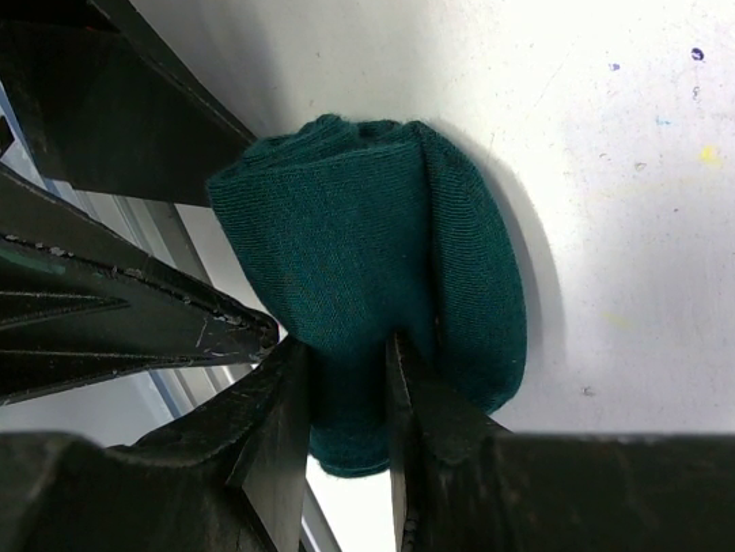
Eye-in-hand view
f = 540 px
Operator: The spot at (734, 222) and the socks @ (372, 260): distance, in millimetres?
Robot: 71 mm
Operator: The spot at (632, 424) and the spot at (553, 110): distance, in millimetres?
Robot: 81 mm
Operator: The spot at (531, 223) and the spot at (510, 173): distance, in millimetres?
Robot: 13 mm
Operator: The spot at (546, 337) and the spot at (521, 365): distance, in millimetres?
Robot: 13 mm
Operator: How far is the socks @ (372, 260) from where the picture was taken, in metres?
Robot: 0.118 m
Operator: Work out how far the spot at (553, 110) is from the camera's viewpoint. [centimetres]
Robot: 10.9 cm
